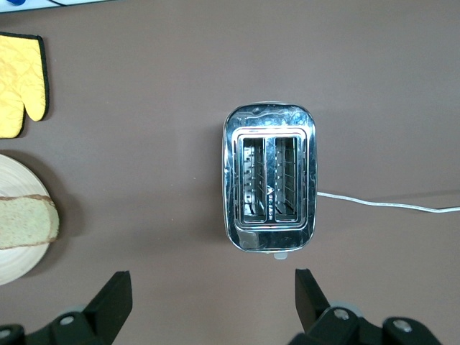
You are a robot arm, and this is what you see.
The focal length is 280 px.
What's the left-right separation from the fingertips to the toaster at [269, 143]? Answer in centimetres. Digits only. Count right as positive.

7.4

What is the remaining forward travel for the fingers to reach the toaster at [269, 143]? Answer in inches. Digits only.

11.5

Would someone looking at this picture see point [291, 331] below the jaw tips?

yes

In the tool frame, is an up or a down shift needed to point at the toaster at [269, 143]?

up

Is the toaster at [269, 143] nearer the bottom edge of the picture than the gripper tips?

no

